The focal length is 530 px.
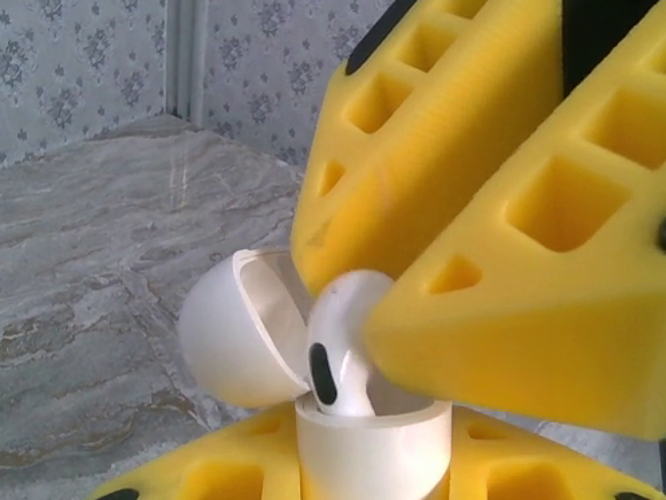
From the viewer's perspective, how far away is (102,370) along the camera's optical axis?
0.398m

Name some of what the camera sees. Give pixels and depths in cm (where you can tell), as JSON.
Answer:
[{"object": "upright white charging case", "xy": [373, 488], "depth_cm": 6.0}, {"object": "white earbud", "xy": [338, 350]}]

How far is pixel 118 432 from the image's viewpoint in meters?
0.360

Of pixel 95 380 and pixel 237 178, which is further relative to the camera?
pixel 237 178

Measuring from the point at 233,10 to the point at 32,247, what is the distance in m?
0.450

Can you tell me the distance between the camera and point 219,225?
1.905 feet

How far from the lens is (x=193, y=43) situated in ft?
2.597

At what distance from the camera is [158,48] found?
77.2 cm

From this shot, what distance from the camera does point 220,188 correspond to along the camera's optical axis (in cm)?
64.6

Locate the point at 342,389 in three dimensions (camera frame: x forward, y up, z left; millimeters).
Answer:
(65, -17, -1)

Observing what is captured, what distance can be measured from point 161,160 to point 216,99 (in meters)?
0.209

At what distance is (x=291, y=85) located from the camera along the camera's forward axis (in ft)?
2.526

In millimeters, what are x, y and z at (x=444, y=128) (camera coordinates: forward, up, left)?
(79, 18, -17)

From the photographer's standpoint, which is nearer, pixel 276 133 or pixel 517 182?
pixel 517 182

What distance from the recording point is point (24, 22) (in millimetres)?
573

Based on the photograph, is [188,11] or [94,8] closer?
[94,8]

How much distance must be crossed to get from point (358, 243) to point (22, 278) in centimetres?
46.6

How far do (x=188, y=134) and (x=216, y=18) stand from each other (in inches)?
7.18
